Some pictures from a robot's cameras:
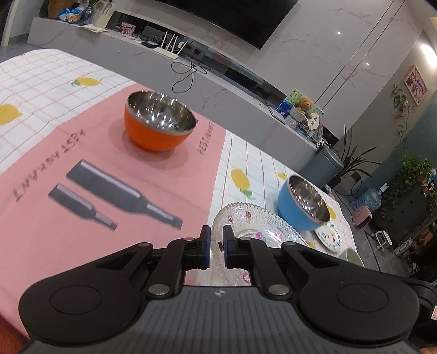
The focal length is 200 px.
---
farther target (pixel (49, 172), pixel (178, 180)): pixel (178, 180)
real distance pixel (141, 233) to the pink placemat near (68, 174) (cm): 13.2
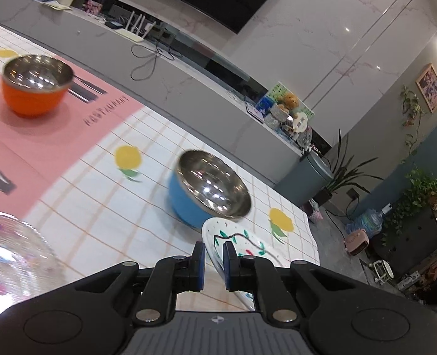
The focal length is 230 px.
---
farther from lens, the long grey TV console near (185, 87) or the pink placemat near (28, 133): long grey TV console
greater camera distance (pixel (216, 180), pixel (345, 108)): pixel (345, 108)
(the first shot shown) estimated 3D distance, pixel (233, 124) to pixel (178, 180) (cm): 131.7
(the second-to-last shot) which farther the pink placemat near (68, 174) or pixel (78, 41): pixel (78, 41)
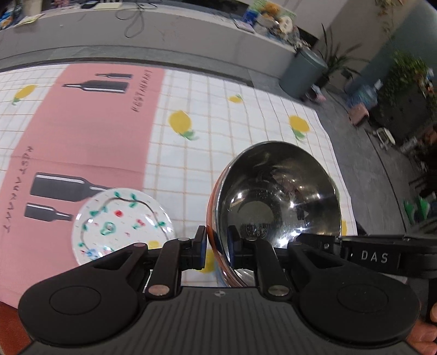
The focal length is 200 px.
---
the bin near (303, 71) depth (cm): 128.1
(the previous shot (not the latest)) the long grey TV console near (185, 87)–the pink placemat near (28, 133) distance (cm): 125.5
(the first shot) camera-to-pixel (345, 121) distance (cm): 166.2
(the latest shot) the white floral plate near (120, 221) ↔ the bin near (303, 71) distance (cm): 156.7
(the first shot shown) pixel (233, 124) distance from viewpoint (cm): 155.9
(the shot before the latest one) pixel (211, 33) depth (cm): 141.5
